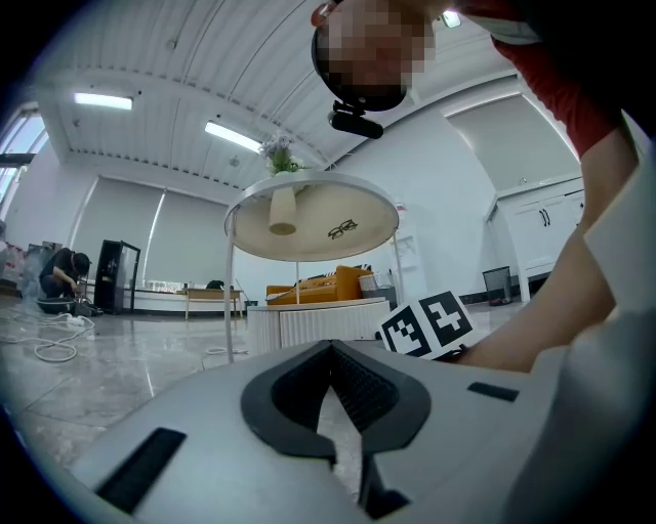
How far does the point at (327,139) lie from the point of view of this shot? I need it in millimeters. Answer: Roughly 2275 millimeters.
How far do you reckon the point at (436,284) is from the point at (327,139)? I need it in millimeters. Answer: Roughly 2757 millimeters.
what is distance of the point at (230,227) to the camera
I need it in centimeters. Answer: Roughly 31.6 centimeters.
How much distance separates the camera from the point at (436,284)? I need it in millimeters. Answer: Roughly 1443 millimeters.
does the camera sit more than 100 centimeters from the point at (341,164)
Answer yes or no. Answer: Yes.
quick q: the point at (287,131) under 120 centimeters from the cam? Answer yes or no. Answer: No.
